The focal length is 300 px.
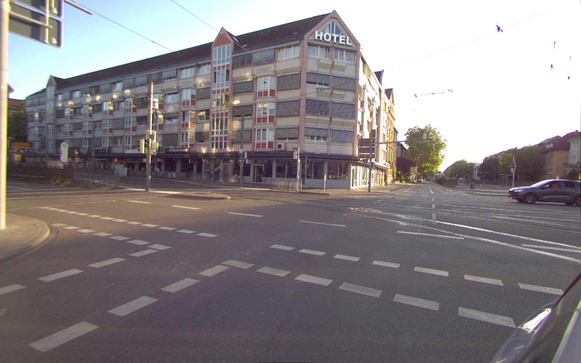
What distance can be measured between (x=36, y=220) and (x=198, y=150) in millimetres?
34612

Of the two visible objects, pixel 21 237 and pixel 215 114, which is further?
pixel 215 114

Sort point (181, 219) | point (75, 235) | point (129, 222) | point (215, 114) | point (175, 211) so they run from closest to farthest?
point (75, 235) → point (129, 222) → point (181, 219) → point (175, 211) → point (215, 114)

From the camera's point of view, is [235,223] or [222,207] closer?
[235,223]

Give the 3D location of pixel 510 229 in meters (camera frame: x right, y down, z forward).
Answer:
(6.40, 1.41, 8.58)

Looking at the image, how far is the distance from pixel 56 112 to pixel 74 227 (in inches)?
2782

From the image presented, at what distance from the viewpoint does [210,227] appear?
7.89m

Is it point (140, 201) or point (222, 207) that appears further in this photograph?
point (140, 201)

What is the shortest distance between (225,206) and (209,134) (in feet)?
97.6

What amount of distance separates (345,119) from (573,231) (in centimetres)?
2713

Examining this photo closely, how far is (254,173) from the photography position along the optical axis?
3864cm

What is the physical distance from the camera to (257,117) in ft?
120

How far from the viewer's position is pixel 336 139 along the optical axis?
3445 cm

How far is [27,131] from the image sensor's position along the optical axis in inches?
2717

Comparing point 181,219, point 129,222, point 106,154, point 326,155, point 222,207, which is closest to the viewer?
point 129,222

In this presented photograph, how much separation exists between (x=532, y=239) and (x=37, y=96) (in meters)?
85.8

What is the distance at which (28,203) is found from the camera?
1212 centimetres

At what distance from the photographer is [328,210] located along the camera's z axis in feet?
37.6

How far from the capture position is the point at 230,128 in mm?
38525

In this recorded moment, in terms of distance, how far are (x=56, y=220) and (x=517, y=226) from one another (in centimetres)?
1347

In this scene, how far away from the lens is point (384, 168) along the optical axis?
56.9 metres

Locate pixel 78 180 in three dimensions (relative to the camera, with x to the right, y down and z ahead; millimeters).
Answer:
(-15597, 163, 22490)

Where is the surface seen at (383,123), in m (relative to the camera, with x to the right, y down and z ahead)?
(17.09, -9.28, 52.97)
